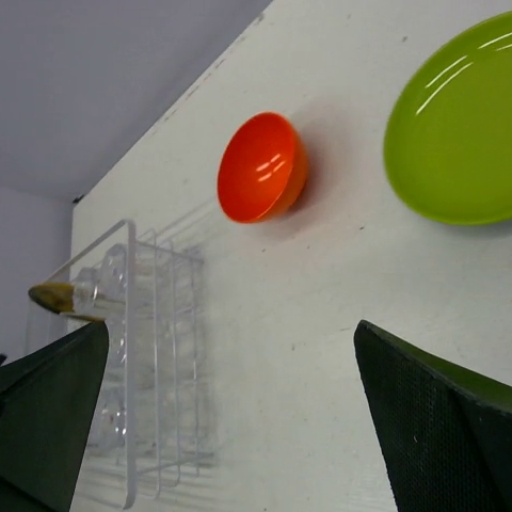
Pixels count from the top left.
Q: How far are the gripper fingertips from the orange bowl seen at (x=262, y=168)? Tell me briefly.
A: Approximately 32.1 cm.
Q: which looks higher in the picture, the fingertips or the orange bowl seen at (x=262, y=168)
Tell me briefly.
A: The orange bowl seen at (x=262, y=168) is higher in the picture.
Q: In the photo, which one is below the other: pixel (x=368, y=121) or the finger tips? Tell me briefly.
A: The finger tips appear below pixel (x=368, y=121) in the photo.
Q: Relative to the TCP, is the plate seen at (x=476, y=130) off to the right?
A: Yes
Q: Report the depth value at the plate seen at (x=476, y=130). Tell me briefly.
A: The plate seen at (x=476, y=130) sits about 30.0 cm away.
